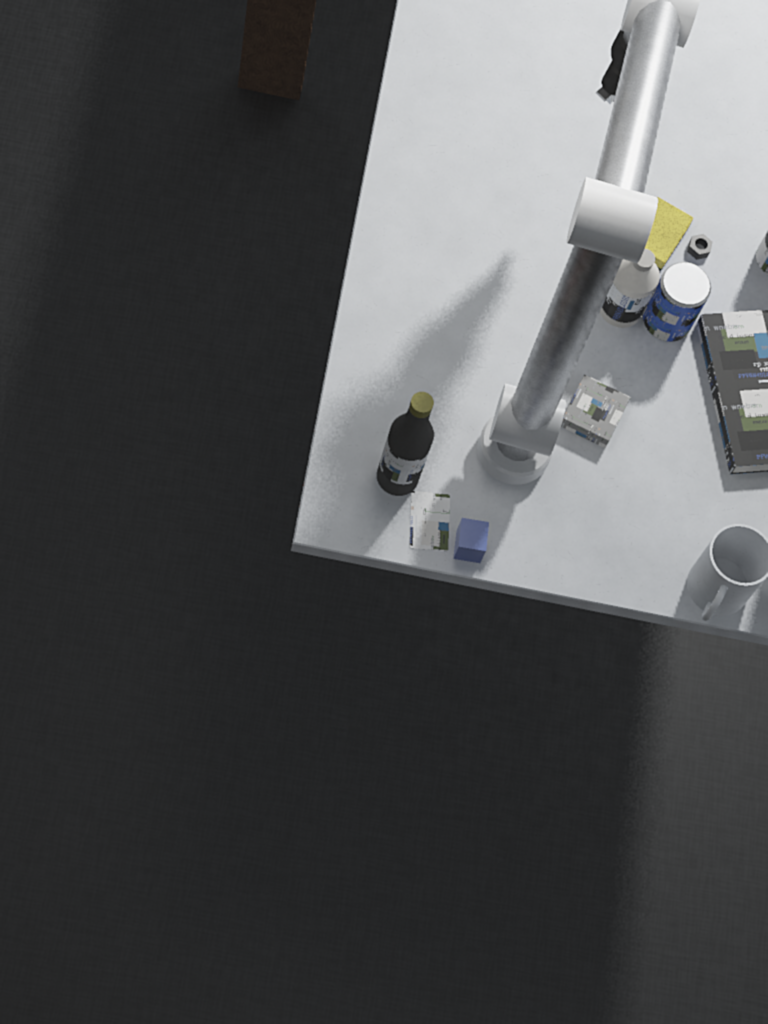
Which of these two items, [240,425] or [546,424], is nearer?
[546,424]

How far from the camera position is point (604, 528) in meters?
2.828

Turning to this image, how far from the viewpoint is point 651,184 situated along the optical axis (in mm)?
3071

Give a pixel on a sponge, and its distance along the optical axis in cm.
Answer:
[667,231], 301.1 cm

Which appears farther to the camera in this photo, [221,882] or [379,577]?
[379,577]

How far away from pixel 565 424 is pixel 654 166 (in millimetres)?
480

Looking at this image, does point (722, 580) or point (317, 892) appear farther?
point (317, 892)

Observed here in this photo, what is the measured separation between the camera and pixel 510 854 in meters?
3.587

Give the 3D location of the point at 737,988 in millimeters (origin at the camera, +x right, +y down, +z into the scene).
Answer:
(618, 833, 3544)

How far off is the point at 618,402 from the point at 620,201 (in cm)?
60.1

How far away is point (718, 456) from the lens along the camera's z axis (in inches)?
114.09

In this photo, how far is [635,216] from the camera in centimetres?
231.4

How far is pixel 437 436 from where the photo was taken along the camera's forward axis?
2.851 m

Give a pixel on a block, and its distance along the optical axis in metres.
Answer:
(471, 540), 2.744 metres

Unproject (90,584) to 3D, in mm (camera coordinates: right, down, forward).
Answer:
(-534, 132, 3685)

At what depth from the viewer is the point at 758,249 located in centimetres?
302.8

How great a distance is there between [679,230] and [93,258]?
54.34 inches

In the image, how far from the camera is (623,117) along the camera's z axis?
244.7cm

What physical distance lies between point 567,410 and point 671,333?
0.678ft
